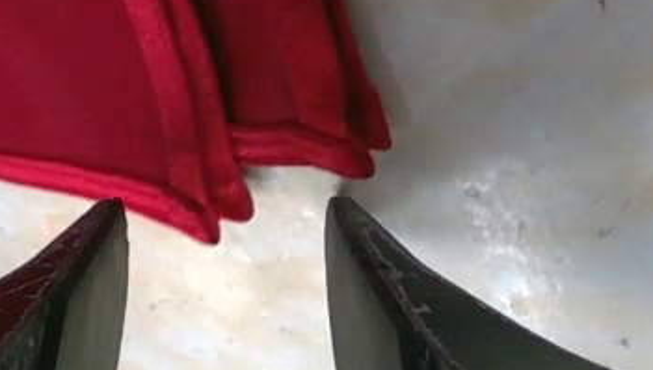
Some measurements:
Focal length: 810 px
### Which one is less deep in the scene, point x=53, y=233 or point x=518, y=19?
Point x=518, y=19.

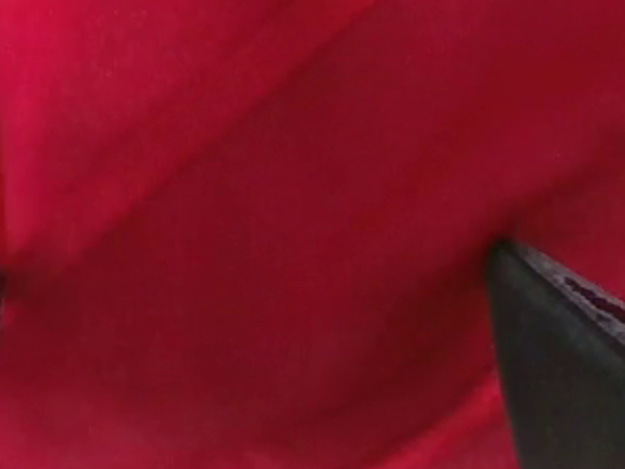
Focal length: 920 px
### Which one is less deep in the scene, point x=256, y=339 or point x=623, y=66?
Point x=623, y=66.

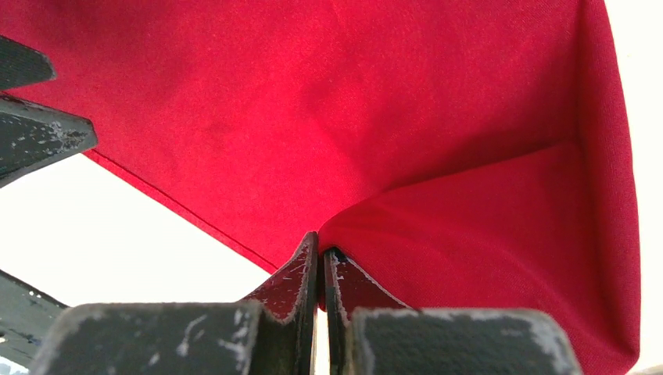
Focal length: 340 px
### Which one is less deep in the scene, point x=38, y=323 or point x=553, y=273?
Point x=553, y=273.

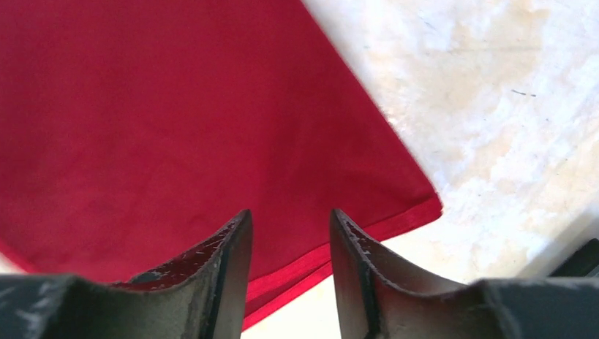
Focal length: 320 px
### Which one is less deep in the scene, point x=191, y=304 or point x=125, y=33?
Point x=191, y=304.

